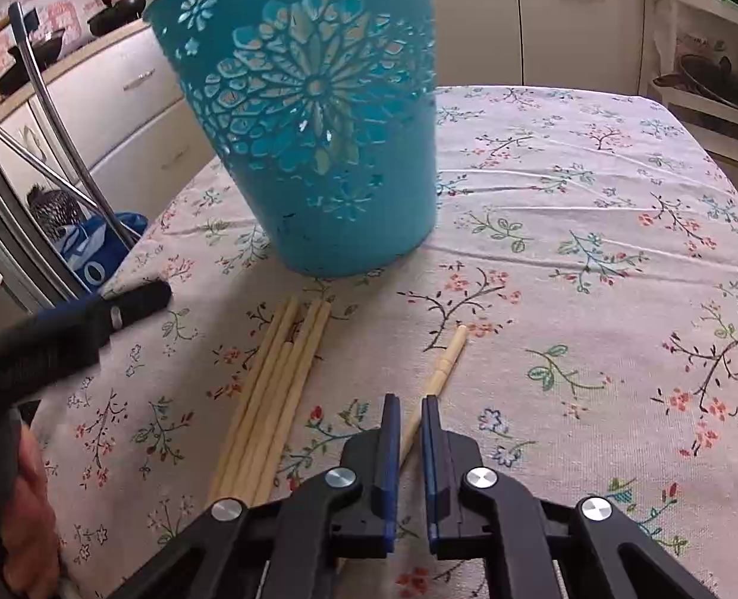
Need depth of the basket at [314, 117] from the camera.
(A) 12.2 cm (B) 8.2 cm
(A) 12.2 cm
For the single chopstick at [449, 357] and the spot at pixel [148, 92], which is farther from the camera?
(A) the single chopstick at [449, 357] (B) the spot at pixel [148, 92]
(B) the spot at pixel [148, 92]
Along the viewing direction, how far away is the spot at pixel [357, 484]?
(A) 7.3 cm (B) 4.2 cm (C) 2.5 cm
(A) 7.3 cm
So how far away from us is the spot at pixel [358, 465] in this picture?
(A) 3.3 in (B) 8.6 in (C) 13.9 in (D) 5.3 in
(A) 3.3 in
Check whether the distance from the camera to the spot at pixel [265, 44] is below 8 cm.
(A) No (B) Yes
(A) No
